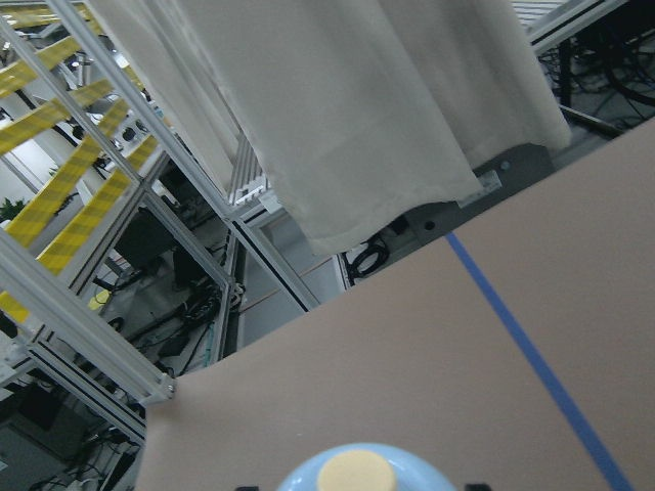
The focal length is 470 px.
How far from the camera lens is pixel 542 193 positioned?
1.624 ft

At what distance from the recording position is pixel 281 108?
3.328 feet

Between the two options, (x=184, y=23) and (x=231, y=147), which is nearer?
(x=184, y=23)

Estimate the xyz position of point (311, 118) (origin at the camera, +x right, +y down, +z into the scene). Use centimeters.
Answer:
(-3.5, -28.2, 103.6)

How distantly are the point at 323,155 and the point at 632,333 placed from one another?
82.3 cm

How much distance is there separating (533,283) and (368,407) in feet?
0.588

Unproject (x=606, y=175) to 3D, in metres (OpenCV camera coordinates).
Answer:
(0.273, -0.070, 0.463)

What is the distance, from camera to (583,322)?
1.174 ft

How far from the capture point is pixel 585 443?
293 mm

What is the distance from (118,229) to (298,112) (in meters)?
1.149

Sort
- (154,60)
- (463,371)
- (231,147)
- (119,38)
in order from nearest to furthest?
1. (463,371)
2. (119,38)
3. (154,60)
4. (231,147)

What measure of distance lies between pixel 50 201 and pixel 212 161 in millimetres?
766

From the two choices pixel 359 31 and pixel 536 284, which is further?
pixel 359 31

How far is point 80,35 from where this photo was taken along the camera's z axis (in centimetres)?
92.3

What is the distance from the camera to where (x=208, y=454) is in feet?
1.568

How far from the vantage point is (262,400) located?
0.497m

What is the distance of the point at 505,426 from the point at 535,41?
934mm

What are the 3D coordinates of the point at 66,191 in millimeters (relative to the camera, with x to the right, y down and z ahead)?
(-964, -206, 1750)

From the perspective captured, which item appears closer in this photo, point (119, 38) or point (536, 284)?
point (536, 284)

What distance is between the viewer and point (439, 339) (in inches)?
16.78

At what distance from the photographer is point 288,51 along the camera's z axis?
0.974 m

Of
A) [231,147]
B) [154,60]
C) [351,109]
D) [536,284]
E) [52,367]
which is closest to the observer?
[536,284]

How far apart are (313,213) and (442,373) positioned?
758mm
